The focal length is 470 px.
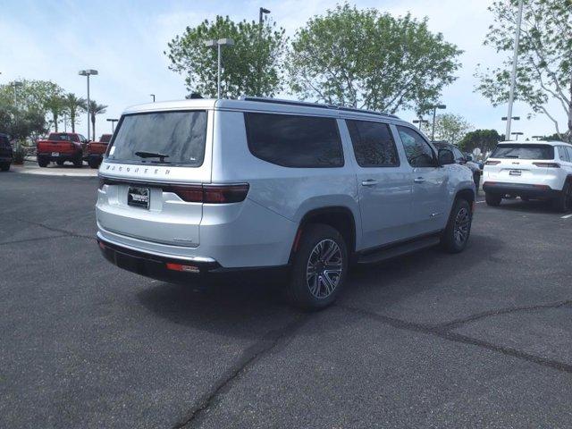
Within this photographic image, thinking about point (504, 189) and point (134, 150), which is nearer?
point (134, 150)

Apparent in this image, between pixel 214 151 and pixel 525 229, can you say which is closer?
pixel 214 151

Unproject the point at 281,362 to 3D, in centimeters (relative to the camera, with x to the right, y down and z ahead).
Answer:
(-3, 106, 339)

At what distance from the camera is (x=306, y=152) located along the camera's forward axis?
4.25m

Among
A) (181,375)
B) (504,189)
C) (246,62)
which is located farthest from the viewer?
(246,62)

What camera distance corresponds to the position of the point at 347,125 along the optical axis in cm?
479

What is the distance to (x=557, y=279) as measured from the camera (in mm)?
5723

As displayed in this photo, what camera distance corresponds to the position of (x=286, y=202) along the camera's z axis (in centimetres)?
390

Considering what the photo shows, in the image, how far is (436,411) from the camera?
111 inches

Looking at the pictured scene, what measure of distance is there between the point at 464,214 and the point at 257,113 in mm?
4245

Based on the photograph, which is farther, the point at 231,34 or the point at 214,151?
the point at 231,34

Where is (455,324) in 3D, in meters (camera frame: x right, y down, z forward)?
(1.48, 0.96, 4.14)

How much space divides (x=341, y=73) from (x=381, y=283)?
78.2ft

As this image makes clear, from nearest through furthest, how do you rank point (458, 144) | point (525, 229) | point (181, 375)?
point (181, 375)
point (525, 229)
point (458, 144)

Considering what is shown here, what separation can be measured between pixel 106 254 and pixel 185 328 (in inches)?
41.4

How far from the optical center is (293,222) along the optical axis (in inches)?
156

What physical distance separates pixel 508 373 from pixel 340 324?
136 centimetres

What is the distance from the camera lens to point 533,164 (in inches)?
465

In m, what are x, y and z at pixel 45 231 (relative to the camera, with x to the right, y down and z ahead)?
(-4.03, 0.28, 7.94)

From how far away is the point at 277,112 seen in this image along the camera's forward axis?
161 inches

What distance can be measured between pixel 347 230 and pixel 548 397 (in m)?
2.26

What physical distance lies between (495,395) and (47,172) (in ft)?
72.5

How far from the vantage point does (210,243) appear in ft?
11.7
